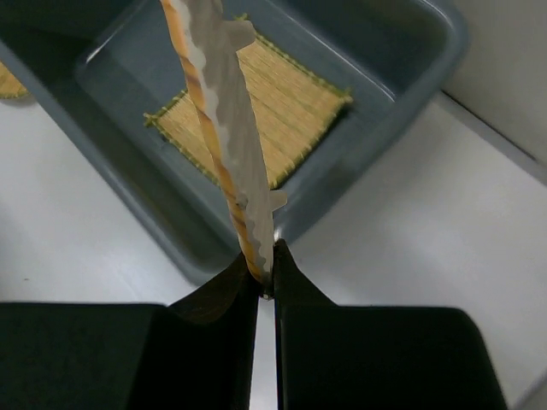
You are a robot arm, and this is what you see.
Q1. What is the distance between the camera and the surface at (196, 194) (inches)? Just the number.
A1. 19.0

Q2. Could you tell me how far apart the surface at (393, 64) and the surface at (383, 161) really are (inches)? Just the number.
A2. 5.0

Q3. what depth is the surface at (393, 64) at
[inches] Just the number.
A3. 17.0

Q4. Report the depth value at the surface at (399, 219). [inches] Just the number.
A4. 17.4

Q5. distance the surface at (398, 247) and the surface at (214, 220)
[inches] Just the number.
A5. 9.8

Q6. Give the depth of the surface at (412, 235) relative to the camera. [inches] Just the number.
A6. 17.2

